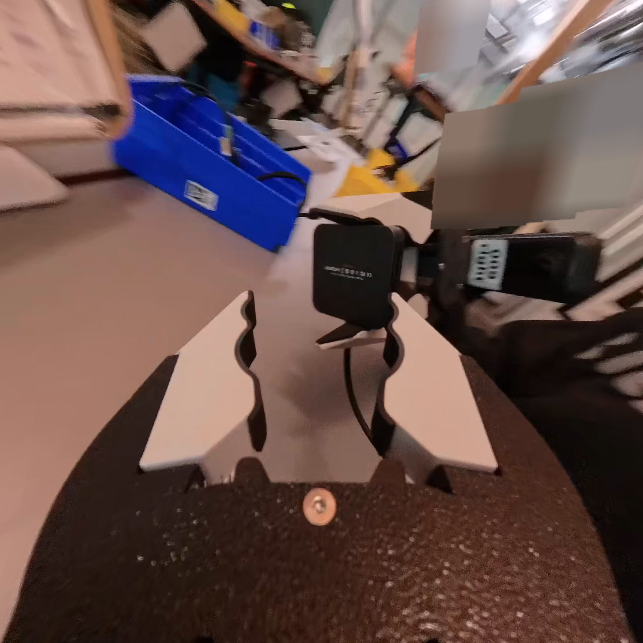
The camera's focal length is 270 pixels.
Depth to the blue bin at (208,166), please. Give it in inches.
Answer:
Approx. 15.3 in
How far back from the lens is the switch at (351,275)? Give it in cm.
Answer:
Approx. 16.6 cm
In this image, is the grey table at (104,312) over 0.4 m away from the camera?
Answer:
Nope
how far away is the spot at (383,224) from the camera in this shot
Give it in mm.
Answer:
Approx. 162 mm
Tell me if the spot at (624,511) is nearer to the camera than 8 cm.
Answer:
Nope
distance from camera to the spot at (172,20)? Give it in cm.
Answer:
Approx. 236.1 cm
